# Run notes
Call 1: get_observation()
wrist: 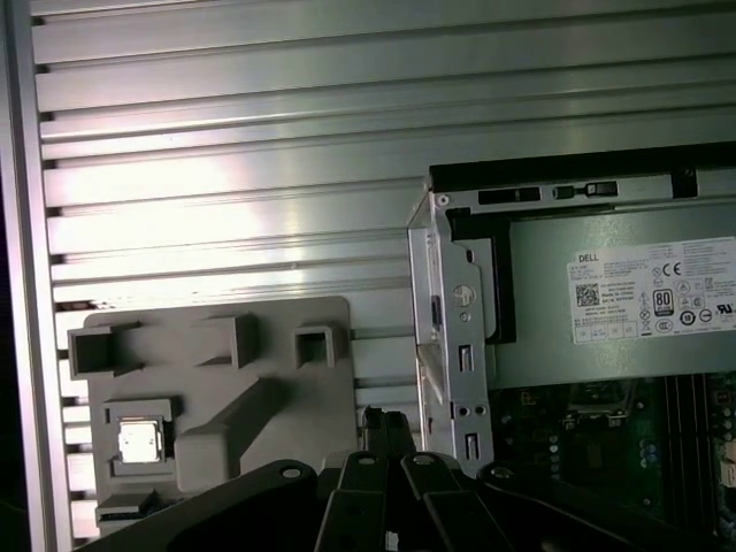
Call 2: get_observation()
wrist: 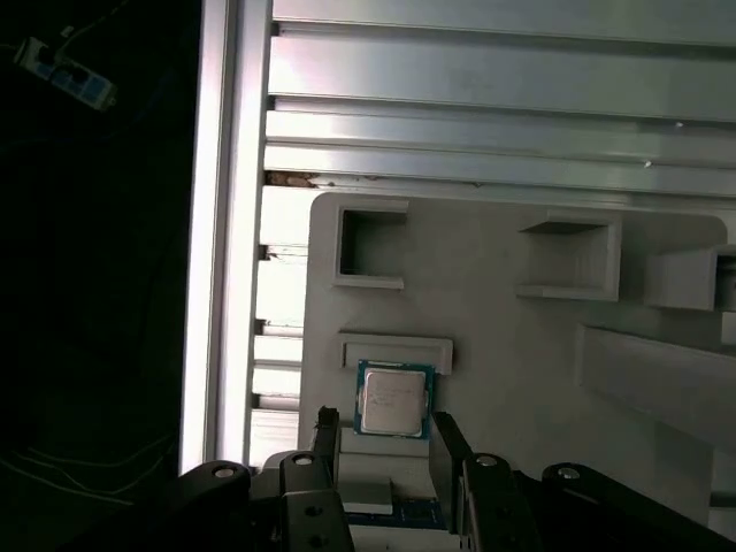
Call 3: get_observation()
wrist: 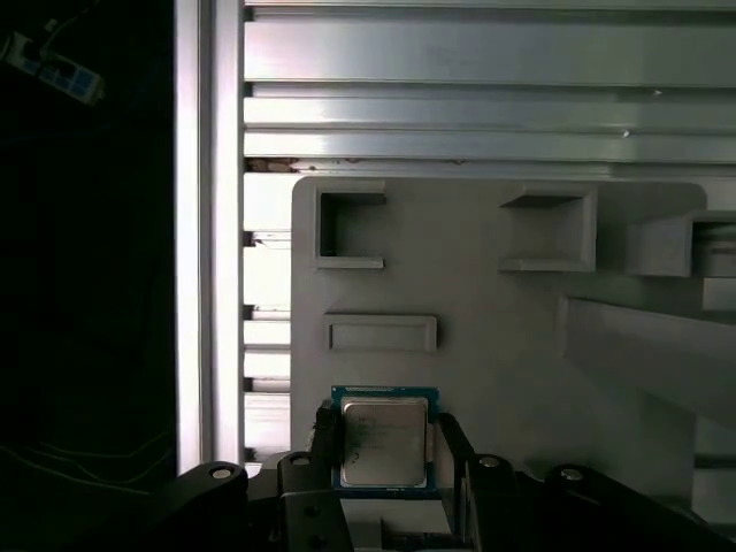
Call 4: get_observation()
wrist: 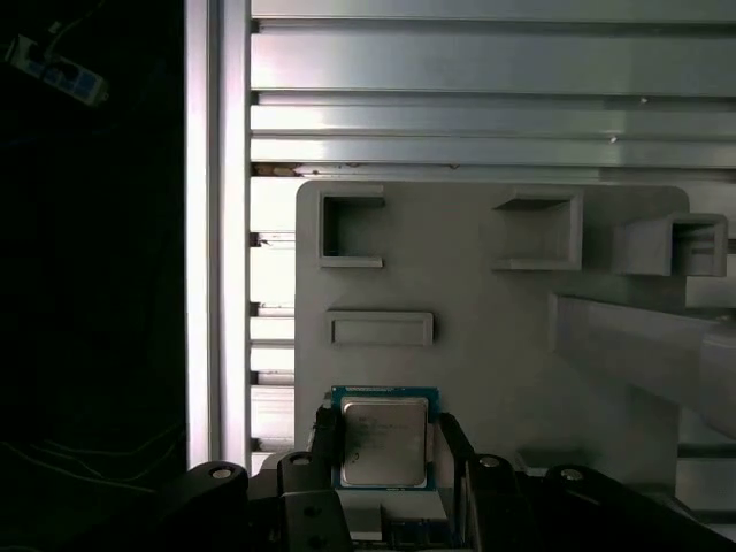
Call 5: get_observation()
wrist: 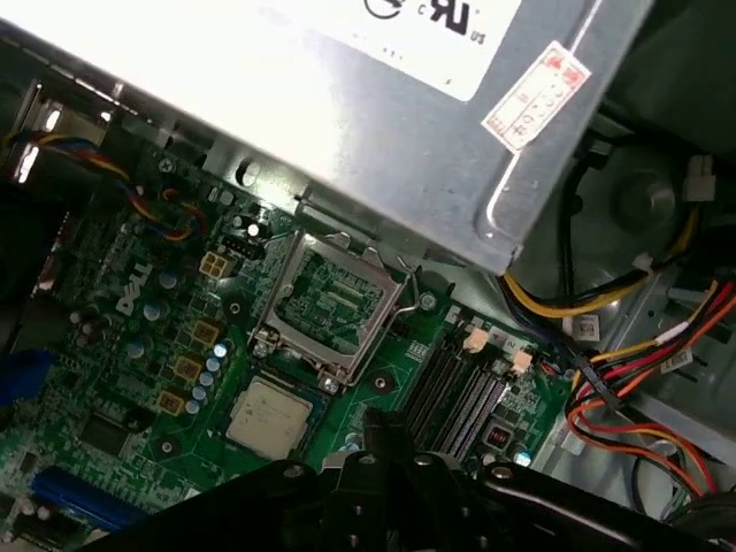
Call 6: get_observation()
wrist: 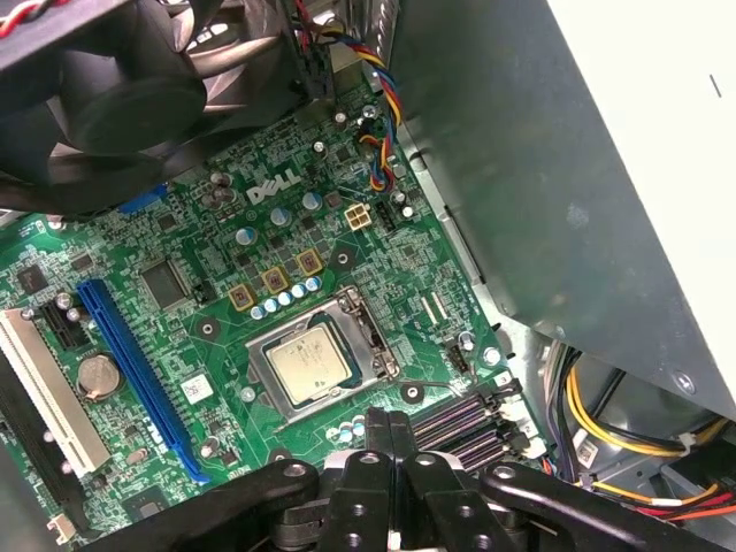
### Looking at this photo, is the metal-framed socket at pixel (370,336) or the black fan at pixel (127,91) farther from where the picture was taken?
I'd go with the metal-framed socket.

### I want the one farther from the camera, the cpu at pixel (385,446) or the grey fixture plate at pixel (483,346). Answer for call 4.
I think the grey fixture plate.

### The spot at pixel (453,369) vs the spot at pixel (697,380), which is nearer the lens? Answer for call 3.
The spot at pixel (697,380).

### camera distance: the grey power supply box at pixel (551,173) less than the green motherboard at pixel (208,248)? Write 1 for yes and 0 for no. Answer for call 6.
1

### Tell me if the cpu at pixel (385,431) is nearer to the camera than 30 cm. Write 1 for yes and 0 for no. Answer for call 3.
1

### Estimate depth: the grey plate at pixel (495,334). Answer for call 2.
The depth is 24 cm.

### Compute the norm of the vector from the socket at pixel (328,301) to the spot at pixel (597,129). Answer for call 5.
Roughly 15 cm in a straight line.

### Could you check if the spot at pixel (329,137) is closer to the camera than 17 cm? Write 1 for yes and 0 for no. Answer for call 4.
0

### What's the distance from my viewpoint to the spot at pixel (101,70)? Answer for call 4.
I'd estimate 106 cm.

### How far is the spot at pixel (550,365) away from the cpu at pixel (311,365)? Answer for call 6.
My estimate is 12 cm.

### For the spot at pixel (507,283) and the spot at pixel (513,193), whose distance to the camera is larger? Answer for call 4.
Looks like the spot at pixel (507,283).

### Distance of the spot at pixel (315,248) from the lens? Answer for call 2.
Looks like 24 cm.

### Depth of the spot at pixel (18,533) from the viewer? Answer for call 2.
Looks like 111 cm.

